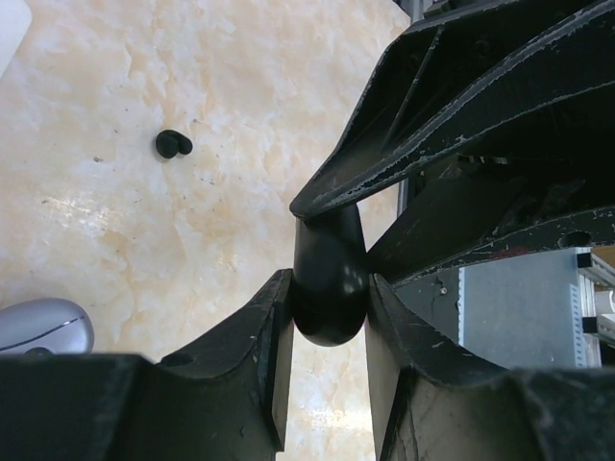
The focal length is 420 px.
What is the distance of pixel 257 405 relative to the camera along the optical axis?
0.073 meters

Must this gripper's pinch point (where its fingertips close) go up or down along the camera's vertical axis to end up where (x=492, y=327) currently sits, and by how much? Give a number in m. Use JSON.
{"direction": "down", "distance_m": 0.113}

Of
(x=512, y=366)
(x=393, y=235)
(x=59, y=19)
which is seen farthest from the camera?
(x=512, y=366)

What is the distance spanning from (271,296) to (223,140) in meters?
0.264

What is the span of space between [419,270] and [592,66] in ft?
0.257

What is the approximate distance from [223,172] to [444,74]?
0.791ft

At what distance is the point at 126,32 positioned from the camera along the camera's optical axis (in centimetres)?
32.0

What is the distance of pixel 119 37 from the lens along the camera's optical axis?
31.6cm

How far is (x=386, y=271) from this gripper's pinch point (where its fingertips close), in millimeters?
22

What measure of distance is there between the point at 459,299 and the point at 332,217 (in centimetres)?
42.7

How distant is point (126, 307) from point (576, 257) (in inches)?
31.96

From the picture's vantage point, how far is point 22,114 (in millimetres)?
268

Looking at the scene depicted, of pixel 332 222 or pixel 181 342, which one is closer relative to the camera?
pixel 332 222

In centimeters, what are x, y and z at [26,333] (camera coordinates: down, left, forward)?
(5.5, 14.8, 22.5)

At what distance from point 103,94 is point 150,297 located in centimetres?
14.8

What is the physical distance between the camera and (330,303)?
0.120 meters

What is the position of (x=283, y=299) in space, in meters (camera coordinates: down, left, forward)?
(0.019, 0.006, 0.115)

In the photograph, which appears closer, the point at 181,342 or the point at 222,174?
the point at 181,342

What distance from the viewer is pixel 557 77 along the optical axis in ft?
0.333

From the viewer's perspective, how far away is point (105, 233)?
284mm

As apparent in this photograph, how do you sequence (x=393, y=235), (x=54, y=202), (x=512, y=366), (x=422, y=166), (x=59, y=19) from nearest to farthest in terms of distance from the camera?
(x=422, y=166) < (x=393, y=235) < (x=54, y=202) < (x=59, y=19) < (x=512, y=366)

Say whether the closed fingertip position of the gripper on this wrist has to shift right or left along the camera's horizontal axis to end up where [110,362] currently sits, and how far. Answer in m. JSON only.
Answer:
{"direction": "left", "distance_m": 0.024}

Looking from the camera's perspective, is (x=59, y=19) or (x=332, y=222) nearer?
(x=332, y=222)

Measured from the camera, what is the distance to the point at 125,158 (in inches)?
11.86

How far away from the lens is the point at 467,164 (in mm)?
171

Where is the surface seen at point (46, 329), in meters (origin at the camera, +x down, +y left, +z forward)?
(0.054, 0.141, 0.230)

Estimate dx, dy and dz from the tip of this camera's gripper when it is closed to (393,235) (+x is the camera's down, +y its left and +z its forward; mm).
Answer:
(-17, -27, 15)
